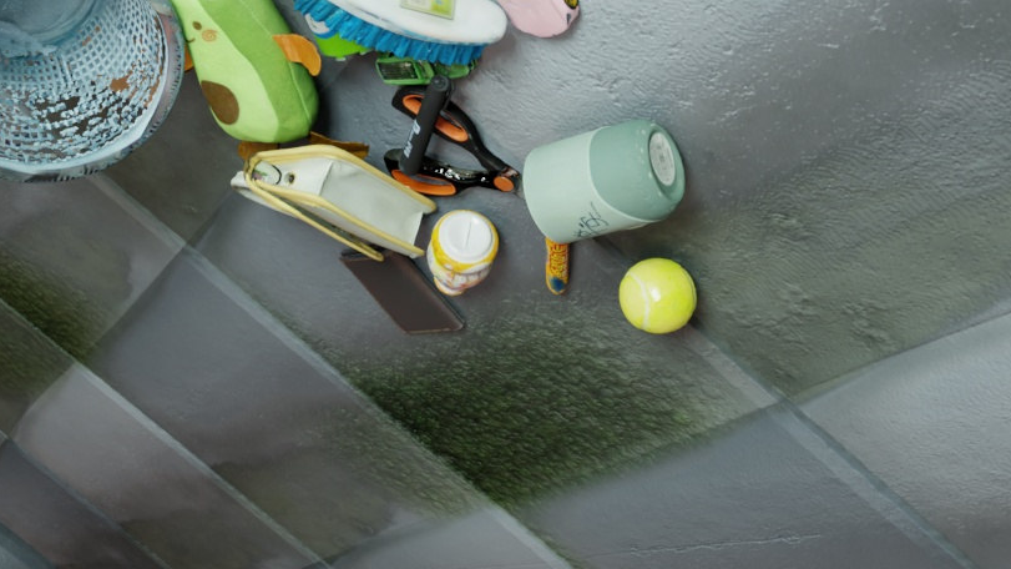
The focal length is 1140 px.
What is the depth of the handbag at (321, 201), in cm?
109.0
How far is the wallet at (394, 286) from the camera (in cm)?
121.1
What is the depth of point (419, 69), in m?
0.94
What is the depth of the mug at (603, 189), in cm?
92.0
